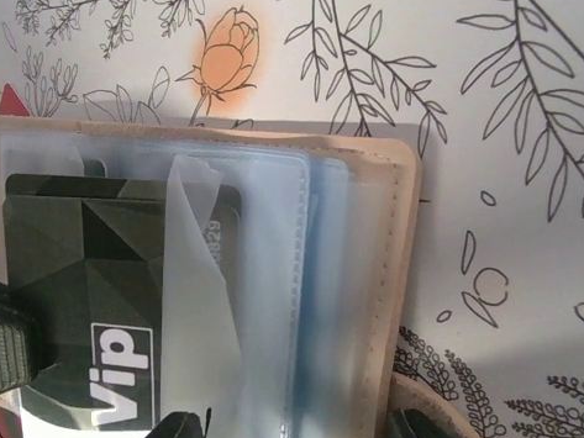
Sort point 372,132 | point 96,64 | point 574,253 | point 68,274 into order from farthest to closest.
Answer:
point 96,64, point 68,274, point 372,132, point 574,253

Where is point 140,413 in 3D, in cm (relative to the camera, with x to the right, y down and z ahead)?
(-3.5, 4.6, 12.1)

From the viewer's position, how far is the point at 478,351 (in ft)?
0.28

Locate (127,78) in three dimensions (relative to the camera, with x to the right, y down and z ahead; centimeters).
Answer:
(-4.3, -3.7, 14.1)

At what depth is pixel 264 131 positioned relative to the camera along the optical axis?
112 millimetres

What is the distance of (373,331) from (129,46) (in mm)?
99

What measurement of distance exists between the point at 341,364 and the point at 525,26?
0.06 meters

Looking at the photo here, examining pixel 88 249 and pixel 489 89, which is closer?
pixel 489 89

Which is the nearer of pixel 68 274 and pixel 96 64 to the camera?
pixel 68 274

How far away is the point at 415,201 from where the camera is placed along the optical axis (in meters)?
0.09

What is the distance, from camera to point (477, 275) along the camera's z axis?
8.5 cm

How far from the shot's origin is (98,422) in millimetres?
123

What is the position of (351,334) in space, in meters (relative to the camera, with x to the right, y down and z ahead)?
(0.011, 0.021, 0.094)

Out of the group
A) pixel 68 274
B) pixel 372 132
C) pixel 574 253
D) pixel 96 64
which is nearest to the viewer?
pixel 574 253

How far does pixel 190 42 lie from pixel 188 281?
0.183 ft

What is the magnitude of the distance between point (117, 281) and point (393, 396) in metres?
0.06

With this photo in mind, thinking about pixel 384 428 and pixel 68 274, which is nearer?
pixel 384 428

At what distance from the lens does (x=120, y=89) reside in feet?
0.47

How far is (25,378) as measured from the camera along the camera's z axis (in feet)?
0.38

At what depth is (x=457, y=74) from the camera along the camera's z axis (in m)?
0.09

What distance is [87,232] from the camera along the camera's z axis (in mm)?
114
